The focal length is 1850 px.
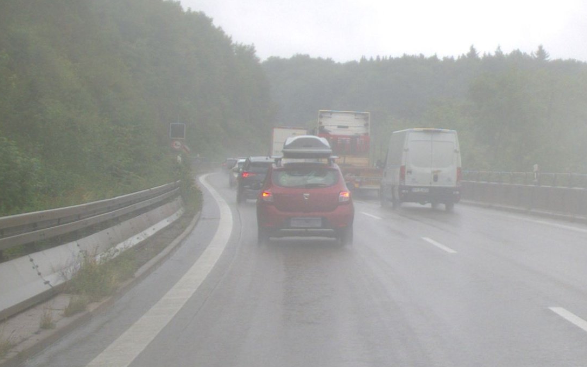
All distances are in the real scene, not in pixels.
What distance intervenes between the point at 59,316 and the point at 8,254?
381 centimetres

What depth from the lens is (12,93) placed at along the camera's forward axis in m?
37.4

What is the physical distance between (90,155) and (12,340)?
95.3 ft

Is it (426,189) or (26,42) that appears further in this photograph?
(426,189)

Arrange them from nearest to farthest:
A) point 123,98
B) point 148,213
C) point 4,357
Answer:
point 4,357, point 148,213, point 123,98

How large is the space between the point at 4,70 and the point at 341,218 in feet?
46.0

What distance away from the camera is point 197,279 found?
23.8 metres

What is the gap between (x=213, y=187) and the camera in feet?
176

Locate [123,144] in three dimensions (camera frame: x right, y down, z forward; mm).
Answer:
(-4835, -1091, 52973)

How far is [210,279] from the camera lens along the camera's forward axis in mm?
23841

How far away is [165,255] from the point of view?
27202 mm

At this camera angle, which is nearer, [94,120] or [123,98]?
[94,120]

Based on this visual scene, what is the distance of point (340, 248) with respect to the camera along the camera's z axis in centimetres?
3167

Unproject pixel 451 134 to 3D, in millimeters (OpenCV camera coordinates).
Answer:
(4884, -1518, 56835)

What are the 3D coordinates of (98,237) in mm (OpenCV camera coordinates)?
(-2502, 685, 23911)

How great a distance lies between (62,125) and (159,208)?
7002mm

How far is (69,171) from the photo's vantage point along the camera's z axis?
35003 millimetres

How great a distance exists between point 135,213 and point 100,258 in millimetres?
10806

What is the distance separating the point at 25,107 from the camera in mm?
41759

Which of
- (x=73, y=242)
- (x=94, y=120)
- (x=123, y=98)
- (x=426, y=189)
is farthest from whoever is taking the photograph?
(x=123, y=98)

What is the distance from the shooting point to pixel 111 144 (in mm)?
49867

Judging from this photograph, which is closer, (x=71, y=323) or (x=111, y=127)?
(x=71, y=323)

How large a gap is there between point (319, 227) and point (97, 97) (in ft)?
83.9
